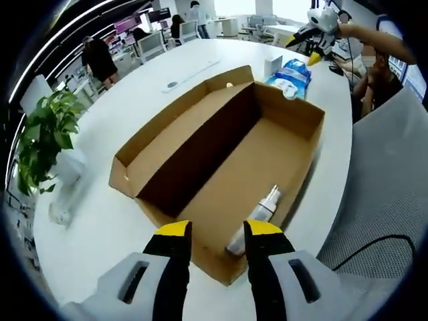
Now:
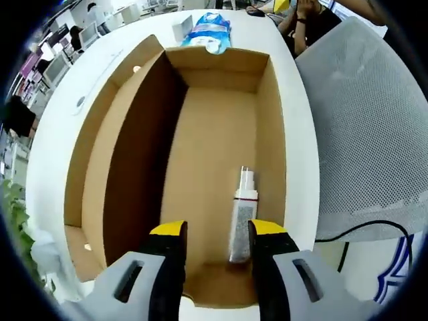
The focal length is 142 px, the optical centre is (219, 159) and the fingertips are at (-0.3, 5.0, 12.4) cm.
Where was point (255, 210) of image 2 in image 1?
[268, 218]
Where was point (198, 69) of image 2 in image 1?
[272, 106]
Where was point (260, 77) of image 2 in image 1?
[314, 128]
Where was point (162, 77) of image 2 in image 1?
[246, 101]
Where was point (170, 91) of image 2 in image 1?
[247, 113]
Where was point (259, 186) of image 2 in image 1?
[279, 204]
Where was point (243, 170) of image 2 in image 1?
[274, 188]
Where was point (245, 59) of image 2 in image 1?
[308, 110]
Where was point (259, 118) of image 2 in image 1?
[302, 160]
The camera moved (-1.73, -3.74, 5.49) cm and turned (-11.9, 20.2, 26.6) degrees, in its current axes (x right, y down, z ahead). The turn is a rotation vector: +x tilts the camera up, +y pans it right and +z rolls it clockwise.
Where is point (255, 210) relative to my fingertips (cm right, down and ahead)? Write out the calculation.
Same point in image 1: (268, 218)
Lens distortion: small
Corrected for the turn = (268, 218) rotated by (11.9, -20.2, -26.6) degrees = (229, 170)
Shift in y = 170 − 210 = -40 px
Pixels from centre = 170 − 159 = 11 px
Depth = (focal length × move down − pixels from centre × move ahead) / shift = (142 × (-3.74) − 11 × 5.49) / (-40) = (-531.08 − 60.39) / (-40) = -591.47 / (-40) = 14.8 cm
Right of the camera ≈ 4.0 cm
Down from the camera ≈ 5.7 cm
Offset = (right, down, depth) − fingertips = (4.0, 5.7, 14.8) − (-0.3, 5.0, 12.4) = (4.3, 0.7, 2.4) cm
Is that point where the fingertips would close? no
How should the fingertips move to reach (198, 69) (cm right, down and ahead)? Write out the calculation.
Same point in image 1: (272, 106)
Lens distortion: too large to triangulate
Depth ≈ 18.7 cm
Right of the camera ≈ -3.2 cm
Down from the camera ≈ -13.9 cm
Offset = (right, down, depth) − fingertips = (-3.2, -13.9, 18.7) − (-0.3, 5.0, 12.4) = (-2.9, -18.9, 6.3) cm
Is that point where the fingertips would close? no
